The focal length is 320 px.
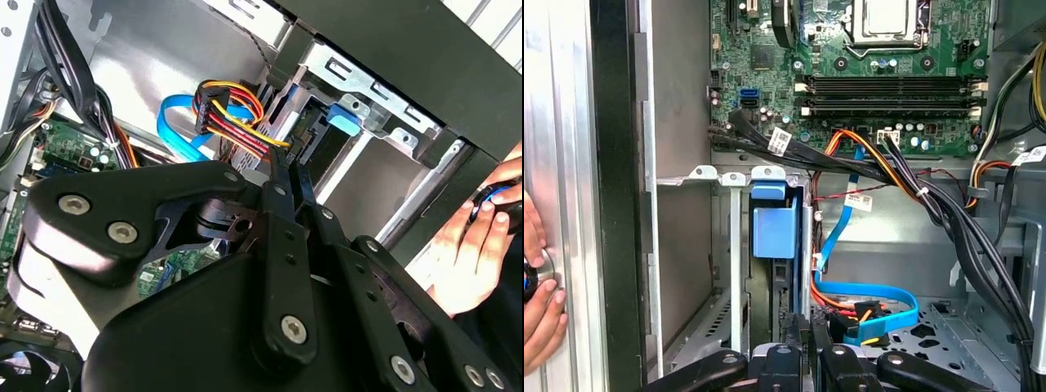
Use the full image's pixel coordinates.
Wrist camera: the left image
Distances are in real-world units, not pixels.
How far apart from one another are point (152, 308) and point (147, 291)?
1.122ft

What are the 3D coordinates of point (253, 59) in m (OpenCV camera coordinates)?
(-0.005, -0.120, 0.288)

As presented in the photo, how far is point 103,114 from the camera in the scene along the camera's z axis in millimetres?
222

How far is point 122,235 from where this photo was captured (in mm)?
71

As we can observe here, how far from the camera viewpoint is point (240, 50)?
0.284m

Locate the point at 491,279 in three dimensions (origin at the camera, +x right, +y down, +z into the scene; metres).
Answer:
(0.271, 0.100, 0.374)

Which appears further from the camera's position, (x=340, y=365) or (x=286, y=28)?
(x=286, y=28)

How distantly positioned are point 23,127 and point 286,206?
26.3 centimetres

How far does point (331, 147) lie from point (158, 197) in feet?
0.365

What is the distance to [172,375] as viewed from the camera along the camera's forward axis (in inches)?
2.16

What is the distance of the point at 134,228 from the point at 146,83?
0.816ft

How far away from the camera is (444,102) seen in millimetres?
148

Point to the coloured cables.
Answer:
[232, 114]

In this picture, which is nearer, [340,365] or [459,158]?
[340,365]

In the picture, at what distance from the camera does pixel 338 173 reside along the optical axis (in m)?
0.180

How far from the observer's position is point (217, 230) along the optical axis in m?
0.117

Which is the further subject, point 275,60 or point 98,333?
point 275,60

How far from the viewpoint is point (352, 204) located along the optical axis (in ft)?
0.849
